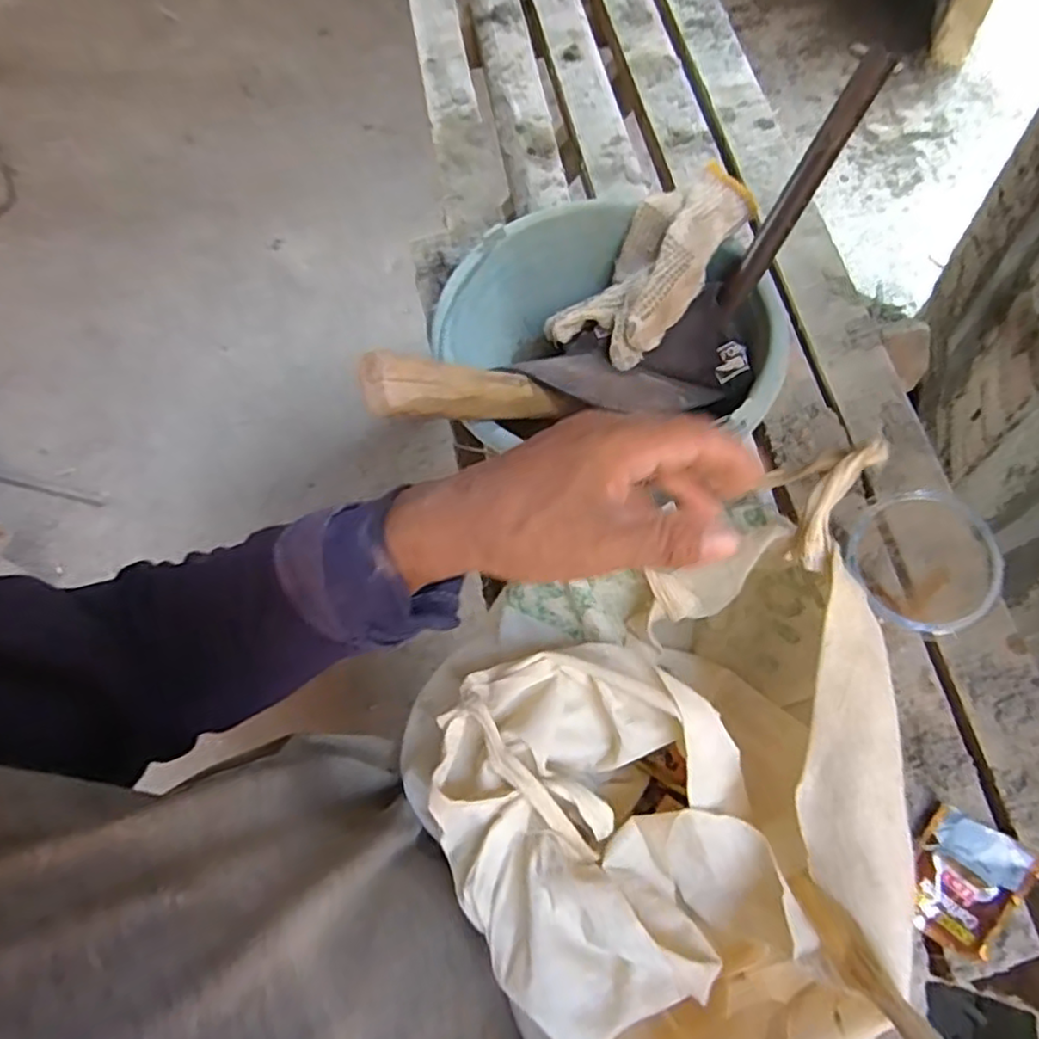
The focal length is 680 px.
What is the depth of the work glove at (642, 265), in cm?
50.9
